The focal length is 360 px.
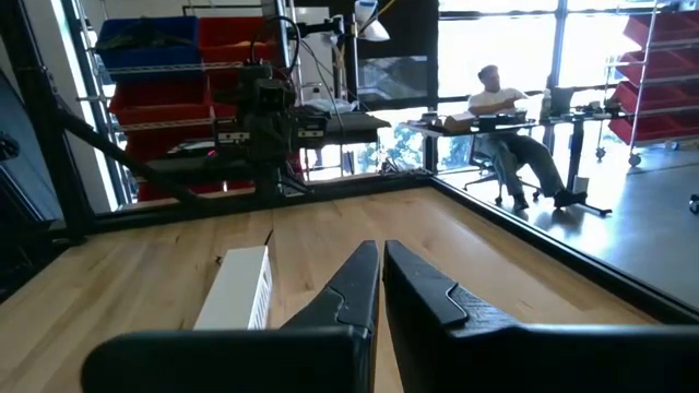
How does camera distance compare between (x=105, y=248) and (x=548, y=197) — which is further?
(x=548, y=197)

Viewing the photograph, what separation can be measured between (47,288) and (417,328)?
589 millimetres

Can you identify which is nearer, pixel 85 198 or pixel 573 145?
pixel 85 198

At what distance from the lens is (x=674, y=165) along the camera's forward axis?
3.747m

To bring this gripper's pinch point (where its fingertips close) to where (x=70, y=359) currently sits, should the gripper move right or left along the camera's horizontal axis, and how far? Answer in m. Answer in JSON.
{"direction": "left", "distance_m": 0.284}

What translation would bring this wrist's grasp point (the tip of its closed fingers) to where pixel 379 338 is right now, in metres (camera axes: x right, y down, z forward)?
(0.019, 0.119, 0.236)

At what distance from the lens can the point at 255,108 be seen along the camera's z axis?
56.3cm

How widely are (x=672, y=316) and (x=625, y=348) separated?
0.434 m

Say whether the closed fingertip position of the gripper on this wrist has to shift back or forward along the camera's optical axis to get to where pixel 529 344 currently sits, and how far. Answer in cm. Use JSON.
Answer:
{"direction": "back", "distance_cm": 7.3}

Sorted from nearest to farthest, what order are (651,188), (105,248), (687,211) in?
(105,248)
(687,211)
(651,188)

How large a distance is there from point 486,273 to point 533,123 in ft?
8.490

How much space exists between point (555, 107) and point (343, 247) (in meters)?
2.975

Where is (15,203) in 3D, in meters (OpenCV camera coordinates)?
(-1.631, 0.027, 1.713)

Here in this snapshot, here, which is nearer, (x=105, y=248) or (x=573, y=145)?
(x=105, y=248)

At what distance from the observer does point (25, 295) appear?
0.457m

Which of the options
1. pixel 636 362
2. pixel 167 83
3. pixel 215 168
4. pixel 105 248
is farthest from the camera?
pixel 167 83

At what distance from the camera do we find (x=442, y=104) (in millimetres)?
3610

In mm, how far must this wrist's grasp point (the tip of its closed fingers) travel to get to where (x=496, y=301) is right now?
334

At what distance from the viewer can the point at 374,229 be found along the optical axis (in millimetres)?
587

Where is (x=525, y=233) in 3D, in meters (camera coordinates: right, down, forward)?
(0.263, 0.052, 0.524)

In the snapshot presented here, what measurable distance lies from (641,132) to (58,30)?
16.630 feet

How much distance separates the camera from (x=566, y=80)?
3688mm

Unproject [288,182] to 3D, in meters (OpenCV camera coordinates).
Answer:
(-0.128, -0.032, 0.752)

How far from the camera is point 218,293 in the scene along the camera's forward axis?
355mm

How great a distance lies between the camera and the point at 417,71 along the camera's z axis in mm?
3450

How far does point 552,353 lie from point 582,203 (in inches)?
133.03

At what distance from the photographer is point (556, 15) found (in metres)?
3.495
